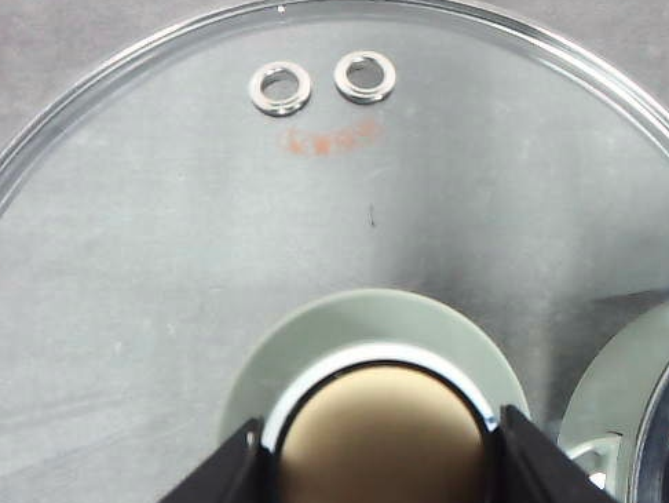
Order the spot at pixel (275, 298) and the spot at pixel (397, 2) by distance to the camera: which is closest? Tell me briefly.
Answer: The spot at pixel (397, 2), I think.
Looking at this photo, what's the depth of the spot at pixel (479, 219) in inches? Tell me briefly.
Answer: Depth: 17.2 in.
So how far away from us is the spot at pixel (245, 240) in this picture in inches? Tell me briefly.
Answer: Around 17.7 in.
Checking: how far is the spot at pixel (522, 305) from my camera right now in inches? Tell me briefly.
Answer: Approximately 16.4 in.
Find the distance between the spot at pixel (399, 208) and the camera. (Unit: inches) Answer in a sentence.
Answer: It's roughly 17.5 in from the lens.
